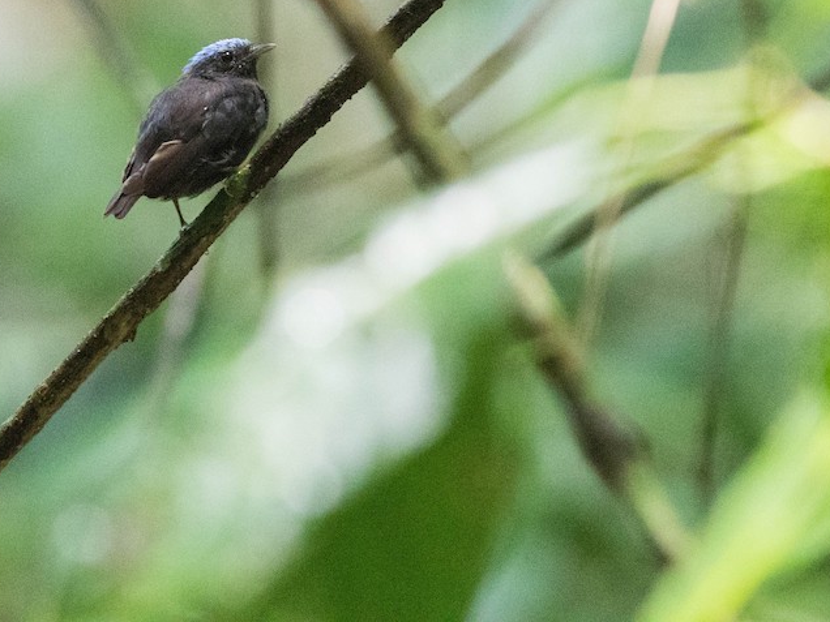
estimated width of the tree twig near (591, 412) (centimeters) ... 1.7
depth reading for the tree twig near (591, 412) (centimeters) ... 78.1
